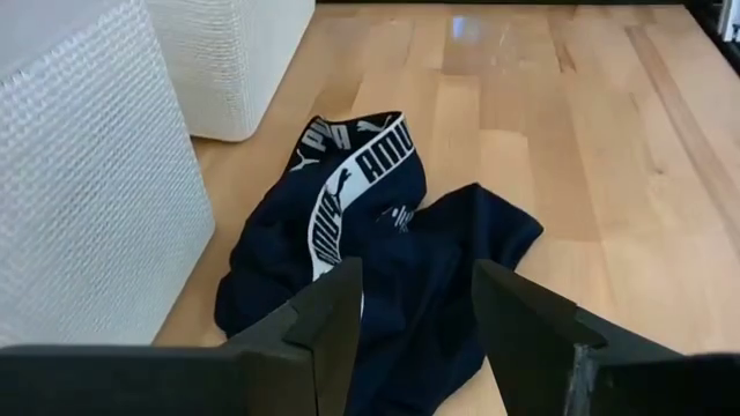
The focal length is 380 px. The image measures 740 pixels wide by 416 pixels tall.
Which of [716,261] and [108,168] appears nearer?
[108,168]

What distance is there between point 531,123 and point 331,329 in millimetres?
375

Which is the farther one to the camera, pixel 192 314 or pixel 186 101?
pixel 186 101

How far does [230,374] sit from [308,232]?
206 millimetres

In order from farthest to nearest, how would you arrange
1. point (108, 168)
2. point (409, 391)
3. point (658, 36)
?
point (658, 36) → point (409, 391) → point (108, 168)

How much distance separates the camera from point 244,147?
1.268ft

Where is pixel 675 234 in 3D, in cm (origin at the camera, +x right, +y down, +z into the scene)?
(23.5, 1.7, 28.7)

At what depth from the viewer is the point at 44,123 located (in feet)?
0.475

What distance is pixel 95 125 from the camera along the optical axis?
169 mm

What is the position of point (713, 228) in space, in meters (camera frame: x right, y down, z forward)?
(0.265, 0.012, 0.289)

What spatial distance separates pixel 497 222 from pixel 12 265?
0.274 meters

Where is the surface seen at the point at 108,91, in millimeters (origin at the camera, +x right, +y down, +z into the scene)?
(-123, -56, 172)

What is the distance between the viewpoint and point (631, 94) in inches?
15.89

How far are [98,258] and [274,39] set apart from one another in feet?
0.988

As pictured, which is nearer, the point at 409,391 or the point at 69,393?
the point at 69,393

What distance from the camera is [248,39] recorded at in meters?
0.325

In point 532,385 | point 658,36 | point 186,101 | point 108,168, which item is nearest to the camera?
point 532,385

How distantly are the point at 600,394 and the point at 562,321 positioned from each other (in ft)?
0.053

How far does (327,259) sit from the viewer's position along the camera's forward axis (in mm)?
236

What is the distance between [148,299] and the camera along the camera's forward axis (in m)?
0.238

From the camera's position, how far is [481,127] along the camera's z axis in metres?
0.384

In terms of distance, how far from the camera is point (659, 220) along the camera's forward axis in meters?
0.297

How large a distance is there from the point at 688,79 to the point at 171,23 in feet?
1.715
